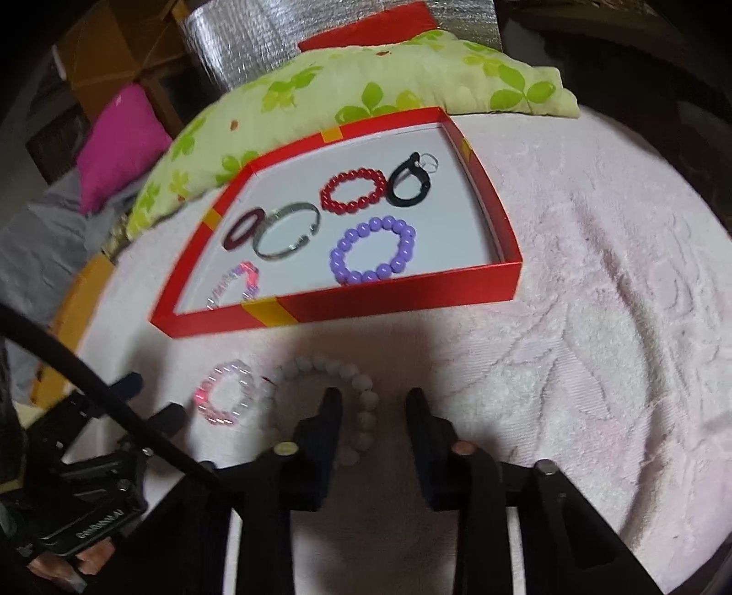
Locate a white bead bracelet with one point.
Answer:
(338, 366)

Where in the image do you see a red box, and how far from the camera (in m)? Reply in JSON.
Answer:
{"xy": [366, 301], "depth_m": 0.145}

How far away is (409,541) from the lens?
9.4 centimetres

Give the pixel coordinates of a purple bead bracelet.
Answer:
[352, 274]

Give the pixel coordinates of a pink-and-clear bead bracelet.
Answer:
(201,398)

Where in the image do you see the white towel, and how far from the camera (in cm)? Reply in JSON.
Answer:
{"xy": [594, 320], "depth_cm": 11.9}

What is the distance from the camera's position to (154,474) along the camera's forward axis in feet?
0.46

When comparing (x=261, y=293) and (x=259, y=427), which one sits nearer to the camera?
(x=259, y=427)

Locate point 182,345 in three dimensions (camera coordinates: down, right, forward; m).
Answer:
(0.019, -0.157, 0.196)

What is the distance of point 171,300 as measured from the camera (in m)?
0.20

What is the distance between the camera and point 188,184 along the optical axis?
37.8cm

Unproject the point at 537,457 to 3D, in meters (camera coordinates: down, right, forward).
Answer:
(0.058, 0.072, 0.096)

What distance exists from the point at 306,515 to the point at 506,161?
0.31m

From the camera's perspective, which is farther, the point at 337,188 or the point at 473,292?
the point at 337,188

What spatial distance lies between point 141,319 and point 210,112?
40.7 cm

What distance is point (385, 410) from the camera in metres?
0.13

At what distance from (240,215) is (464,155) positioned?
0.24 meters

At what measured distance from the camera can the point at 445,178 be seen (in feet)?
0.68

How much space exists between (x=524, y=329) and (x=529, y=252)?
60 mm

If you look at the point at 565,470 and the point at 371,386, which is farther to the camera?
the point at 371,386

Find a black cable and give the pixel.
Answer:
(92, 380)

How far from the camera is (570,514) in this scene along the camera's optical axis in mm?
46

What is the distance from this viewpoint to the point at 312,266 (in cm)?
18.8
